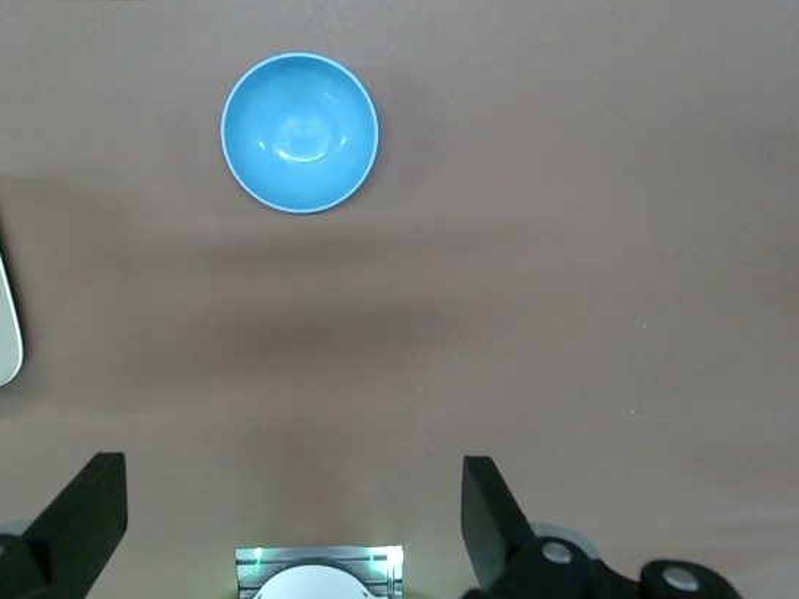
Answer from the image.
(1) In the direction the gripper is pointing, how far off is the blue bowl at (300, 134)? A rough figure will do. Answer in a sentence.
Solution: The approach-axis offset between the TCP and the blue bowl at (300, 134) is 378 mm.
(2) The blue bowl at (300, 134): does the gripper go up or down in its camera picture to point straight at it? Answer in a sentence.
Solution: In image space, the end effector points at the blue bowl at (300, 134) after moving up.
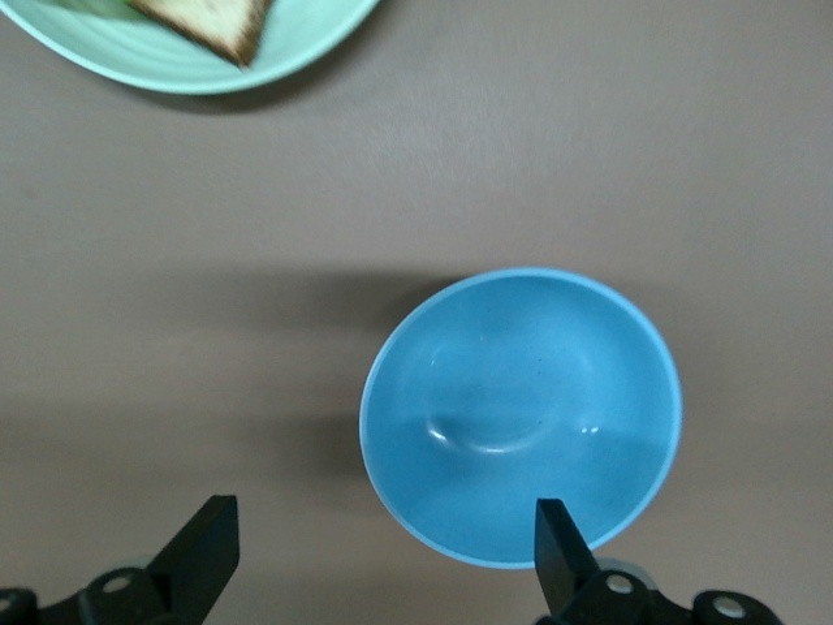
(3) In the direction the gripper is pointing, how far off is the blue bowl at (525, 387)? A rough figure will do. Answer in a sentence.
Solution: The approach-axis offset between the TCP and the blue bowl at (525, 387) is 91 mm.
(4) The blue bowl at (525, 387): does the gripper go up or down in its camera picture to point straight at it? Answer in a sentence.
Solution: In image space, the end effector points at the blue bowl at (525, 387) after moving up.
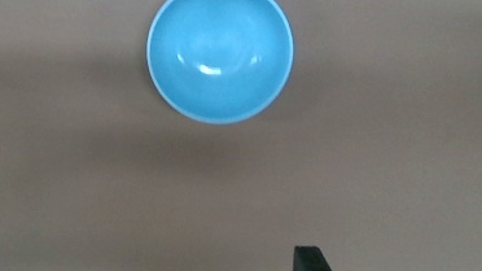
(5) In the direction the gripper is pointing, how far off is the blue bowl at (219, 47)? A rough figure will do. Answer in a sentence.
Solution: The approach-axis offset between the TCP and the blue bowl at (219, 47) is 346 mm.
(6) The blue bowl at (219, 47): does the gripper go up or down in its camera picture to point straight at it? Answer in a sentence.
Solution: In image space, the end effector points at the blue bowl at (219, 47) after moving up.
